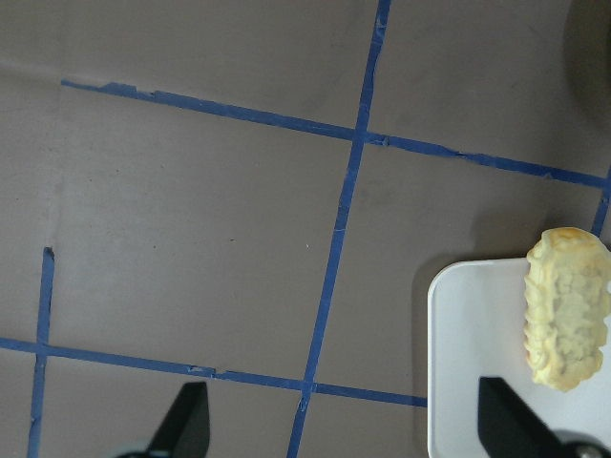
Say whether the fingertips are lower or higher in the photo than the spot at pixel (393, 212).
The fingertips are lower in the photo.
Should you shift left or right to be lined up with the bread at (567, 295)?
I'd say right.
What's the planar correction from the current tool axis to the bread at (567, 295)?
You'd move 20.3 cm to the right and 2.0 cm down.
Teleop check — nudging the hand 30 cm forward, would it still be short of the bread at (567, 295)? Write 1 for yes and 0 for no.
0
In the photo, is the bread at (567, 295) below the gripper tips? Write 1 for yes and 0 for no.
0.
